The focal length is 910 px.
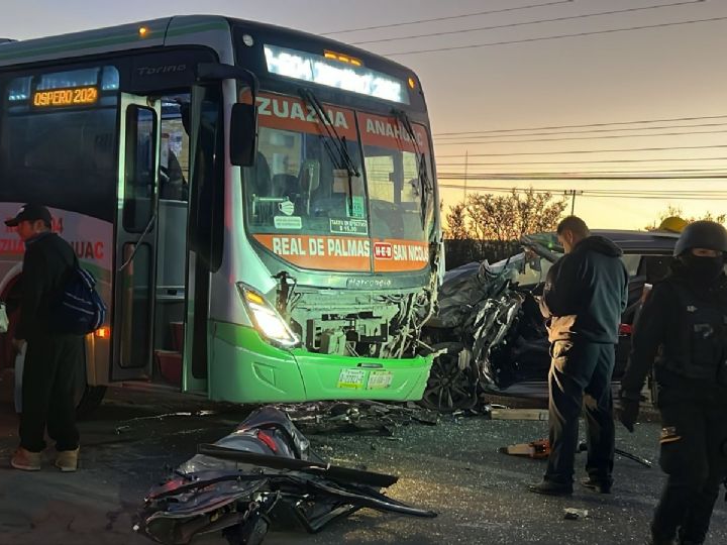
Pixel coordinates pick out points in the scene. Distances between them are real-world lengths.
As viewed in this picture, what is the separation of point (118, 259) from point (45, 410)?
156 centimetres

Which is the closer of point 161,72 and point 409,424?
point 161,72

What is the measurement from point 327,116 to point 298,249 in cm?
124

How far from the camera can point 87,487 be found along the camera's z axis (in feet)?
21.3

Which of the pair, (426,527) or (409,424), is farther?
(409,424)

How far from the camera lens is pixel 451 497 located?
6.37 metres

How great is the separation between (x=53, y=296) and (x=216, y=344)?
127 centimetres

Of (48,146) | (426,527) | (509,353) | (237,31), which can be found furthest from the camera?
(509,353)

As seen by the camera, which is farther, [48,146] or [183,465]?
[48,146]

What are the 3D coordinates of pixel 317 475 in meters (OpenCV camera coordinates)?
(-0.30, 1.31, 5.87)

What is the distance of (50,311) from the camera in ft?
22.0

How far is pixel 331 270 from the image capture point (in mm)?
7625

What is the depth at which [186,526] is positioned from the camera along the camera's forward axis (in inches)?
205

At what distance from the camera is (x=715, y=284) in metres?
4.80

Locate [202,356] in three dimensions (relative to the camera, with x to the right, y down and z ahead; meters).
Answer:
(-1.30, 0.68, 7.37)

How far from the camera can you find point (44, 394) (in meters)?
6.74

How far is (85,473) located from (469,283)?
4994 mm

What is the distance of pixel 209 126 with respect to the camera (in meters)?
7.33

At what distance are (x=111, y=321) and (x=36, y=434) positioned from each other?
4.46 feet

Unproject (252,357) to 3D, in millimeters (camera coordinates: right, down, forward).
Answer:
(-861, 666, 7124)

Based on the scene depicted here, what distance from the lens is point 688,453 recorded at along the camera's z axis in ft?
15.1

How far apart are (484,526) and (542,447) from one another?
2206 mm

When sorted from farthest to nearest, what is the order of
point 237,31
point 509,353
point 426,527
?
point 509,353
point 237,31
point 426,527
